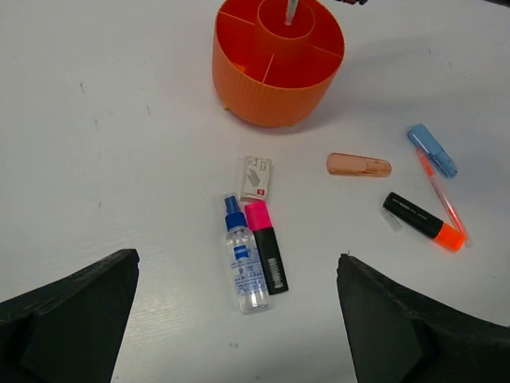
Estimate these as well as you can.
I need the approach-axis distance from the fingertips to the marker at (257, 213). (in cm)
~18.9 centimeters
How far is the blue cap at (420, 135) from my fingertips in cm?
~43.4 centimeters
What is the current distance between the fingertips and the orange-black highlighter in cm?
~36.6 centimeters
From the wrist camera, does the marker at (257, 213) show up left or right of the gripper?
Right
